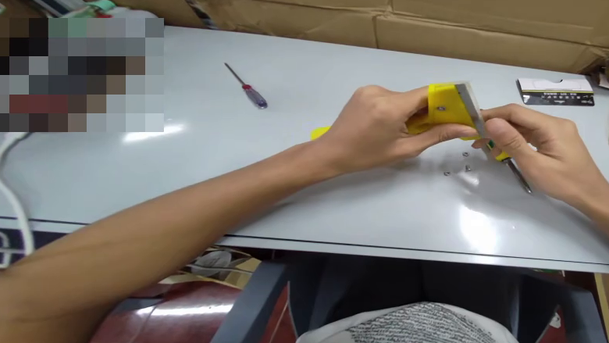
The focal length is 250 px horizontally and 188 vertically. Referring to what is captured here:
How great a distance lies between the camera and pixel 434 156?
264 millimetres

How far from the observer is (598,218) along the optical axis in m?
0.12

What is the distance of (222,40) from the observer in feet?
1.59

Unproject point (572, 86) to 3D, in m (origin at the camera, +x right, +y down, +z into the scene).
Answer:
(0.353, -0.166, 0.228)

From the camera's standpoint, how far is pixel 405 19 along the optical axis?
0.33 metres

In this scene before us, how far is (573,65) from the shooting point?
0.808 ft

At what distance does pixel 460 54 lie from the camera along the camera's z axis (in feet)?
1.11

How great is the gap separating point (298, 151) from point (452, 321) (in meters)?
0.40

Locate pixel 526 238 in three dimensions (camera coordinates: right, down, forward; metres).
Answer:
(0.200, 0.093, 0.187)

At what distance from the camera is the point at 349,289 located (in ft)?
1.90

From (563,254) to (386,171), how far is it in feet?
0.71

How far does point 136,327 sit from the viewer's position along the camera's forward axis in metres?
1.19

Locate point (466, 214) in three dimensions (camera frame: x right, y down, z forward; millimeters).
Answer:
(150, 62, 222)

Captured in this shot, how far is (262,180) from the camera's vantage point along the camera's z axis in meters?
0.23
